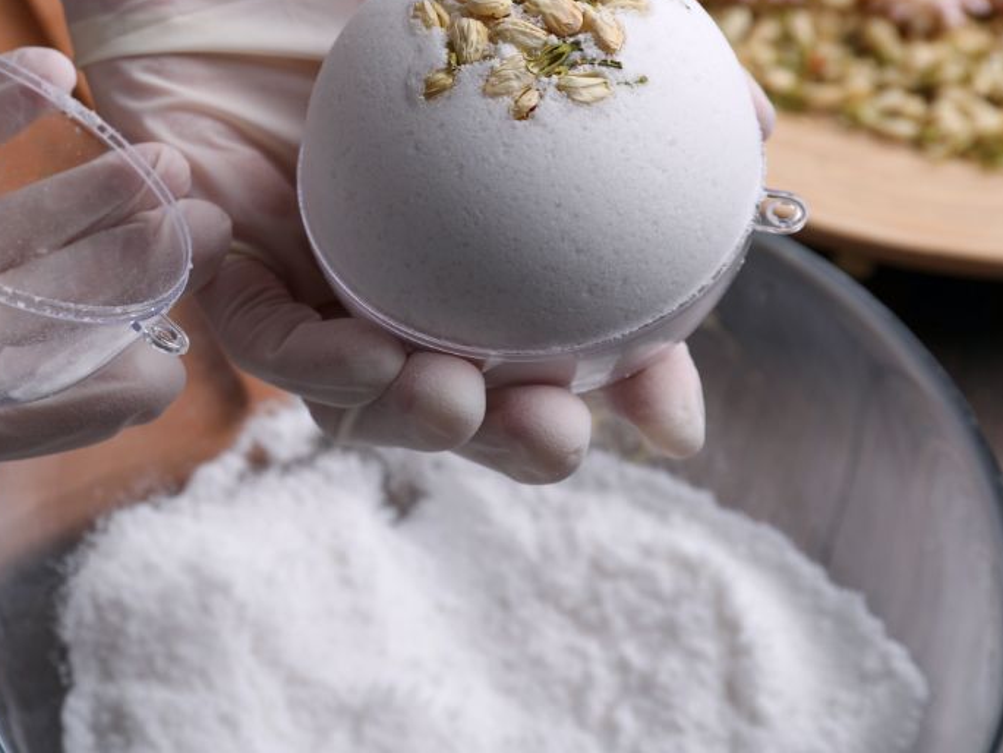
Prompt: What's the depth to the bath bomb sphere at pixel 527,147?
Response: Roughly 407mm

